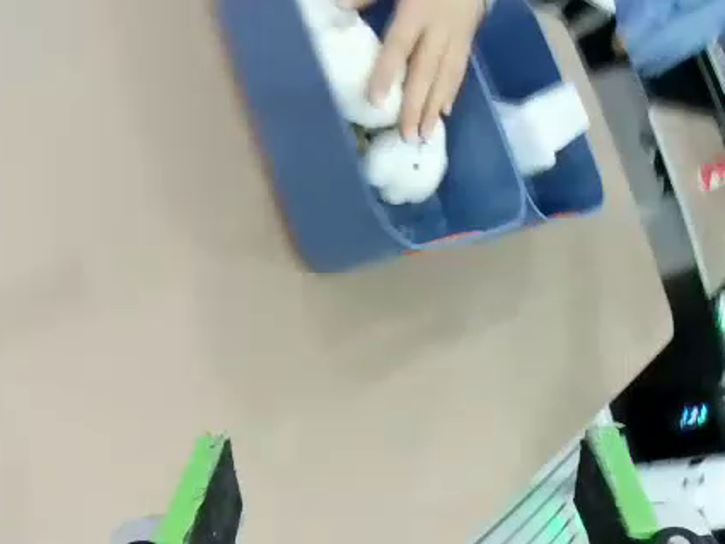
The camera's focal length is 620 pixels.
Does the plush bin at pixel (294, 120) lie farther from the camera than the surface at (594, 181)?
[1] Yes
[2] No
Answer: 2
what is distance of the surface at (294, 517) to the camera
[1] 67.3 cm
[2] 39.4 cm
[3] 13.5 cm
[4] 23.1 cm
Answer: 2
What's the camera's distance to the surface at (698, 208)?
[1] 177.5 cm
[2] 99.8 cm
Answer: 1
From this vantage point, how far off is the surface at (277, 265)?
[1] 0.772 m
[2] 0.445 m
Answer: 2
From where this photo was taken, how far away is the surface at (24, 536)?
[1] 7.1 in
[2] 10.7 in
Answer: 2
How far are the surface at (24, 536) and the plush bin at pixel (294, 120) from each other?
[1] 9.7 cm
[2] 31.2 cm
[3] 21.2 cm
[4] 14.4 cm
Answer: 2
